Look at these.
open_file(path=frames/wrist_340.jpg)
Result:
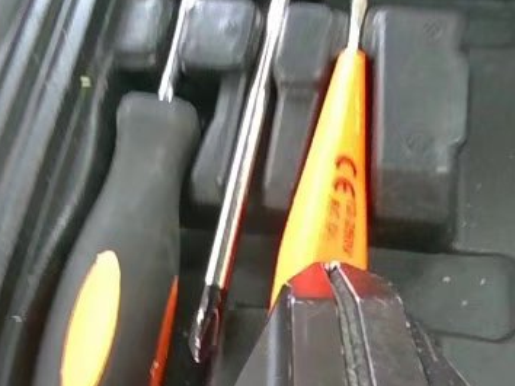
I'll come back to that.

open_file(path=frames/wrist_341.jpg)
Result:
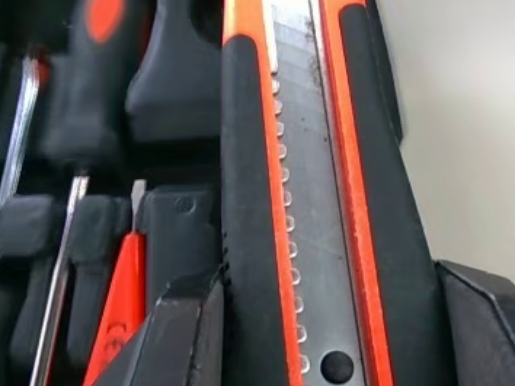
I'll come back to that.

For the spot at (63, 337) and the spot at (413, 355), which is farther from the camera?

the spot at (63, 337)

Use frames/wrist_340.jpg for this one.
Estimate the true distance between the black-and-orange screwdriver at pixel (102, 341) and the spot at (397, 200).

around 6.3 centimeters

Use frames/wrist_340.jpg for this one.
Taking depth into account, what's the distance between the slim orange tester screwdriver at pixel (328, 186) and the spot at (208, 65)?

around 4.4 centimeters

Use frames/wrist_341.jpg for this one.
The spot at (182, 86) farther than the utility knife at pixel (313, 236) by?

around 8.3 centimeters

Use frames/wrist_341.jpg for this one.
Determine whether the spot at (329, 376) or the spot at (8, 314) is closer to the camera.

the spot at (329, 376)

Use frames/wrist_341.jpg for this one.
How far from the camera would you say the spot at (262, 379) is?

around 8.2 centimeters

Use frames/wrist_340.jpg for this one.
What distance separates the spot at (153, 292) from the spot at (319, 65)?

around 6.0 centimeters

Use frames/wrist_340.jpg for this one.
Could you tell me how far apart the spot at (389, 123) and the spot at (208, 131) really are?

around 4.0 centimeters

